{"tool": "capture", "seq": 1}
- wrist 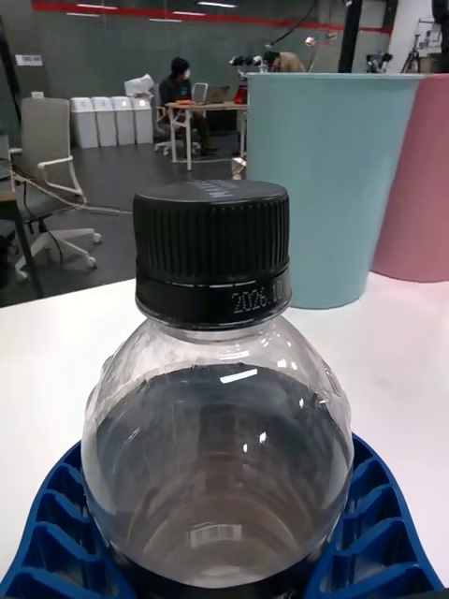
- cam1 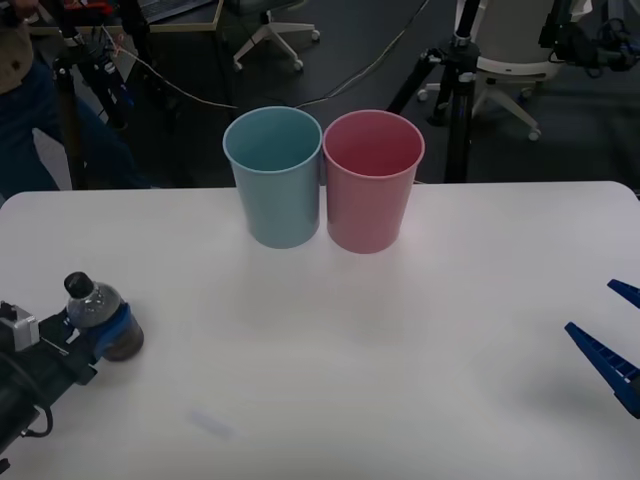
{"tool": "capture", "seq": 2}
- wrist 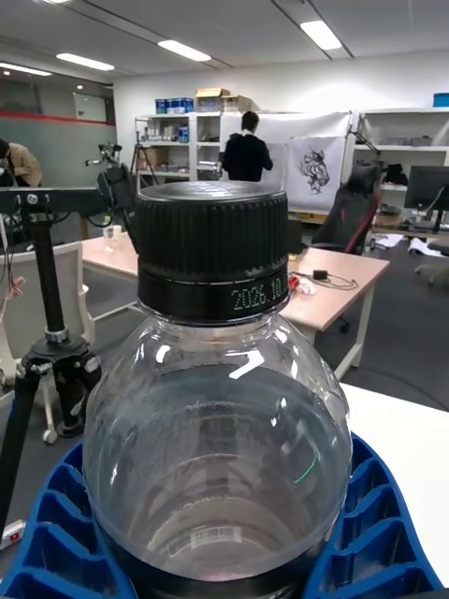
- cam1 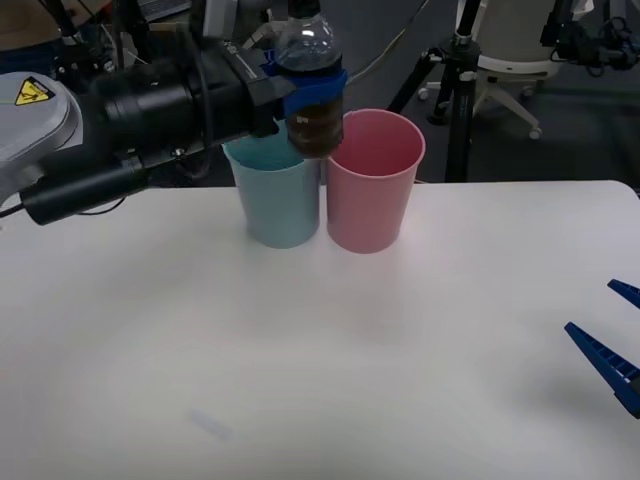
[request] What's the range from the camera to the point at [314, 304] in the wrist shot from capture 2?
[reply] 1.5 metres.
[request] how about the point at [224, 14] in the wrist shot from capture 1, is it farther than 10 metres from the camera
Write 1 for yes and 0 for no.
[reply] 0
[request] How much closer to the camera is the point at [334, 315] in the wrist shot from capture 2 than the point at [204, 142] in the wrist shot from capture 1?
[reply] 3.5 metres.
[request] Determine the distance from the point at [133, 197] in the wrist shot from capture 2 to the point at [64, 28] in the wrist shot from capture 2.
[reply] 6.1 metres.
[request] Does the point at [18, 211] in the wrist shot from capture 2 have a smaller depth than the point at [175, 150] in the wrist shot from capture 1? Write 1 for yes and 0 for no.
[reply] 1
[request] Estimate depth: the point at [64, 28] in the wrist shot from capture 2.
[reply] 5.1 metres.
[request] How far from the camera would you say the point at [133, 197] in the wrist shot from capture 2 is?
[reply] 0.7 metres.
